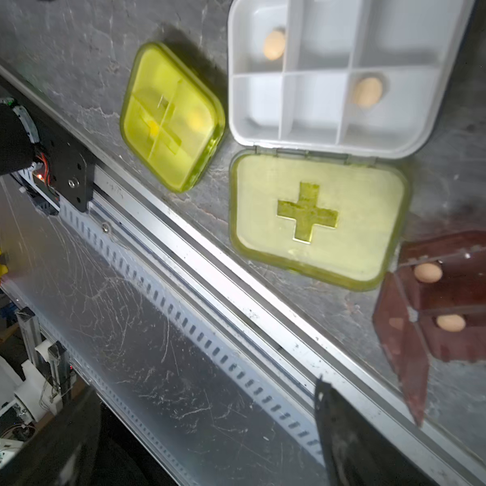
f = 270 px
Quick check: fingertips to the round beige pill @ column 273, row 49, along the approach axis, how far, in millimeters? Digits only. 110
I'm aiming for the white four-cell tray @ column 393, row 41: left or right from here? right
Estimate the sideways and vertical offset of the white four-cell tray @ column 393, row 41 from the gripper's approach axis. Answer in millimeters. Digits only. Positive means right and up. +77, +108
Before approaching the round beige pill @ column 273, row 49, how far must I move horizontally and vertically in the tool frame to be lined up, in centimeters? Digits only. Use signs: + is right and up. +3.1, +10.9
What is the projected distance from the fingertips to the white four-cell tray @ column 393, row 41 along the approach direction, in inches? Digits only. 3.2
